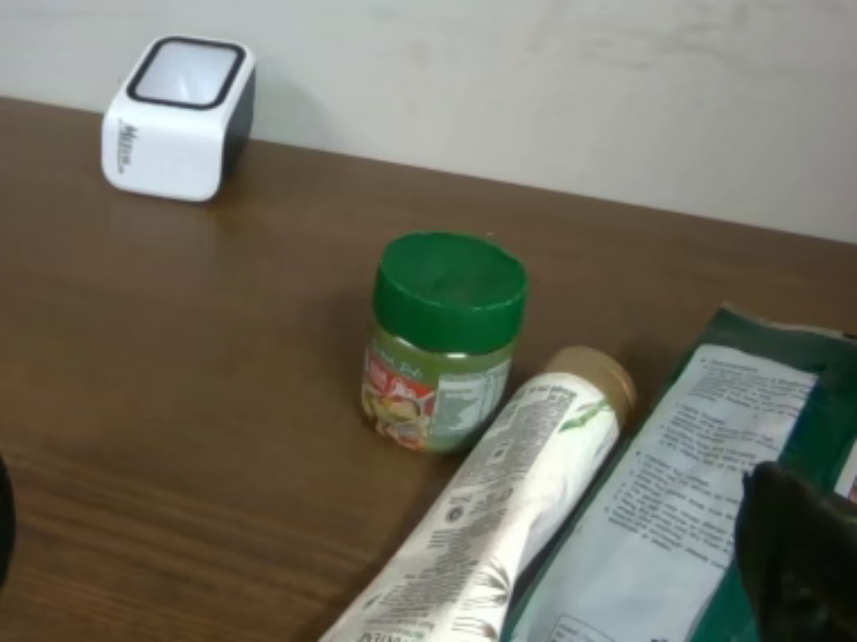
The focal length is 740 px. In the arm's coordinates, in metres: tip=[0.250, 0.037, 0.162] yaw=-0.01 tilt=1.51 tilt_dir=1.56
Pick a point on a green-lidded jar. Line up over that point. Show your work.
Green-lidded jar: at (446, 346)
Where the gripper would land: below the image
Error right in the image ≈ 0.045 m
Error up in the image ≈ 0.180 m
Image right, in the arm's axes = (cos(yaw), sin(yaw)) = (cos(-0.01), sin(-0.01)) = (1.000, -0.010)
Image up, in the arm's axes = (-sin(yaw), cos(yaw)) = (0.010, 1.000)
Move = error right × image right + error up × image up = 0.045 × (1.000, -0.010) + 0.180 × (0.010, 1.000) = (0.047, 0.180) m
Target = tip + move = (0.250, 0.037) + (0.047, 0.180) = (0.297, 0.217) m
Distance to move = √(0.047² + 0.180²) = 0.186 m
Lined up already (within 0.02 m)? 0.186 ≥ 0.02, so no
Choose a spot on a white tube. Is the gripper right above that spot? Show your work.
White tube: at (487, 505)
Where the gripper would land: below the image
Error right in the image ≈ 0.059 m
Error up in the image ≈ 0.124 m
Image right, in the arm's axes = (cos(yaw), sin(yaw)) = (cos(-0.01), sin(-0.01)) = (1.000, -0.010)
Image up, in the arm's axes = (-sin(yaw), cos(yaw)) = (0.010, 1.000)
Move = error right × image right + error up × image up = 0.059 × (1.000, -0.010) + 0.124 × (0.010, 1.000) = (0.060, 0.123) m
Target = tip + move = (0.250, 0.037) + (0.060, 0.123) = (0.310, 0.160) m
Distance to move = √(0.060² + 0.123²) = 0.137 m
Lined up (within 0.02 m)? 0.137 ≥ 0.02, so no
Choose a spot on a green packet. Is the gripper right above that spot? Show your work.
Green packet: at (702, 473)
Where the gripper would land: below the image
Error right in the image ≈ 0.145 m
Error up in the image ≈ 0.140 m
Image right, in the arm's axes = (cos(yaw), sin(yaw)) = (cos(-0.01), sin(-0.01)) = (1.000, -0.010)
Image up, in the arm's axes = (-sin(yaw), cos(yaw)) = (0.010, 1.000)
Move = error right × image right + error up × image up = 0.145 × (1.000, -0.010) + 0.140 × (0.010, 1.000) = (0.146, 0.139) m
Target = tip + move = (0.250, 0.037) + (0.146, 0.139) = (0.396, 0.176) m
Distance to move = √(0.146² + 0.139²) = 0.202 m
Lined up (within 0.02 m)? 0.202 ≥ 0.02, so no
